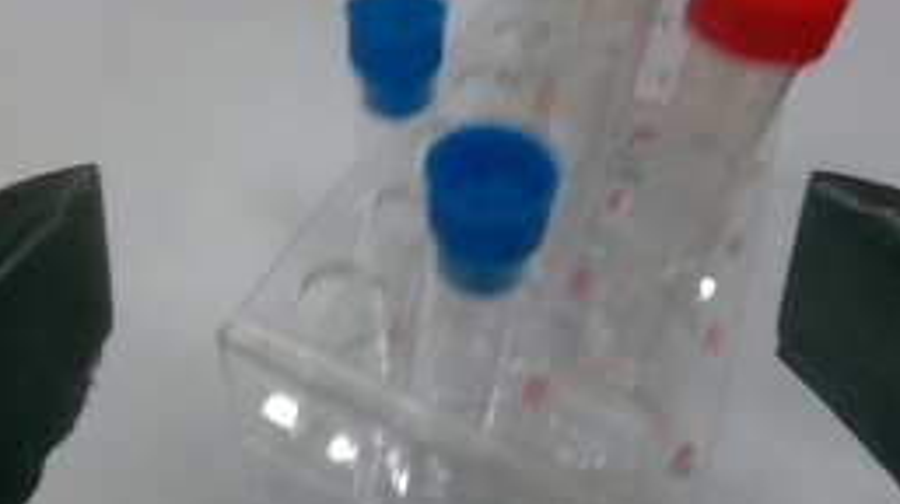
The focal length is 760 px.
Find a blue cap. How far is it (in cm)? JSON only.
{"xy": [397, 8], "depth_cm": 11.9}
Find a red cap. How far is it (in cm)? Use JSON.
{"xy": [768, 1], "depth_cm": 10.4}
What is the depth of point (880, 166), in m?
0.27
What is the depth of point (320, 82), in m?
0.30
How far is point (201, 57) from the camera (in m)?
0.31
